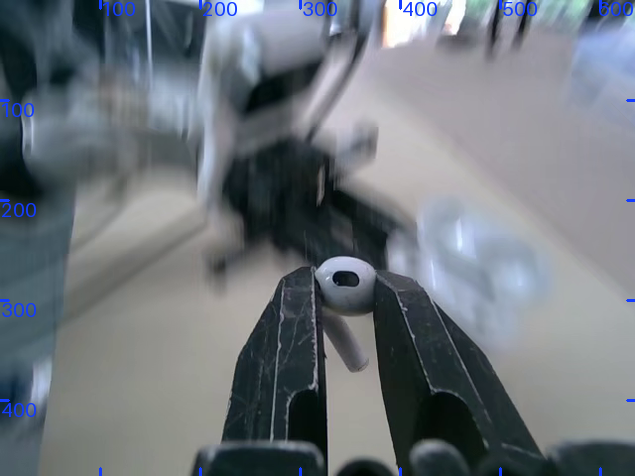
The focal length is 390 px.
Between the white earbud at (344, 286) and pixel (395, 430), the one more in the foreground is pixel (395, 430).
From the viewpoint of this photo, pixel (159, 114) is 25.3 cm away.
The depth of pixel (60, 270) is 33.1 cm.
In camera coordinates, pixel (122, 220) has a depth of 37.2 cm.
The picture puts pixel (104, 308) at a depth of 29.7 cm.
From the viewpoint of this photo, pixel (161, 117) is 25.3 cm away.
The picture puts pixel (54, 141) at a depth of 25.5 cm.
